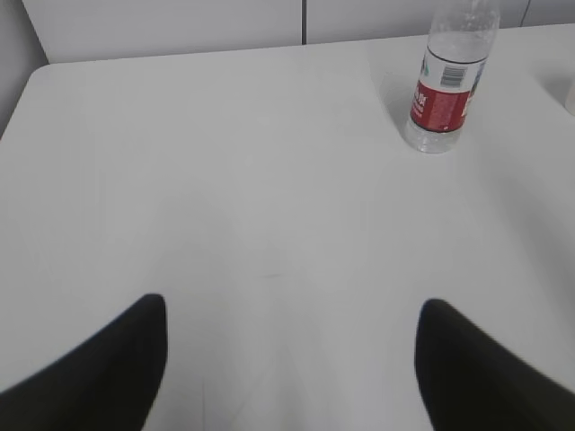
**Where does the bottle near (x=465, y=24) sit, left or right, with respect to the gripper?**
right

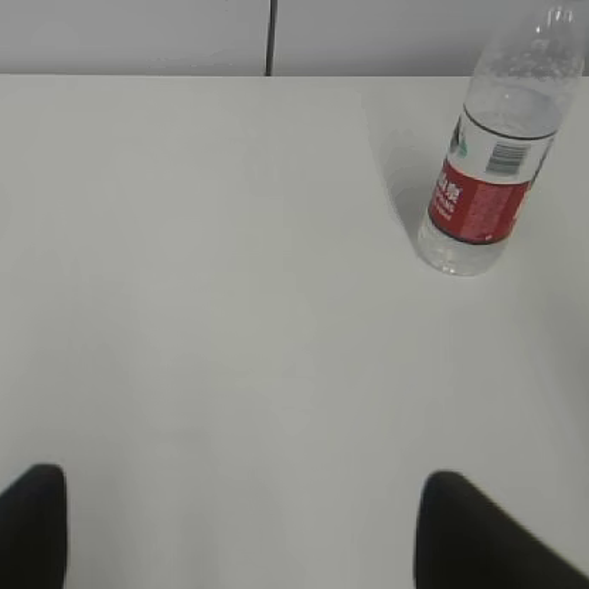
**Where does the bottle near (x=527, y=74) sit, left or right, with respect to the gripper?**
right

